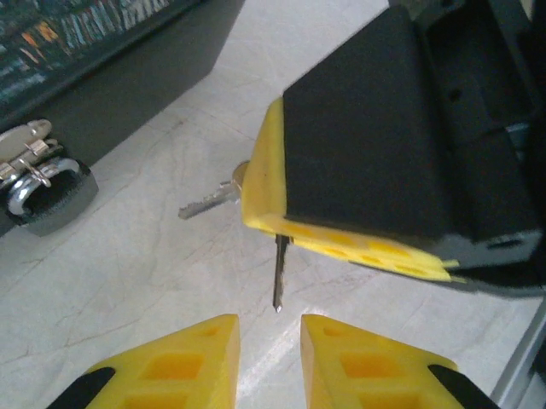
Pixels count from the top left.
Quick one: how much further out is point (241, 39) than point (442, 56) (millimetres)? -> Approx. 138 millimeters.
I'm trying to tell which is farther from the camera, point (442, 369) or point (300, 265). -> Point (300, 265).
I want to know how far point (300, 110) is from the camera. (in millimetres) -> Approx. 82 millimeters.
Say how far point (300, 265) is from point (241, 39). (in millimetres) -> Approx. 147 millimeters.
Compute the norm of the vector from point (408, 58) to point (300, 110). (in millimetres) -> Approx. 26 millimeters.
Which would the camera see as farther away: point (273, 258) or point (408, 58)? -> Point (273, 258).
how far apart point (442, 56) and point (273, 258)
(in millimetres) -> Approx. 141 millimeters.
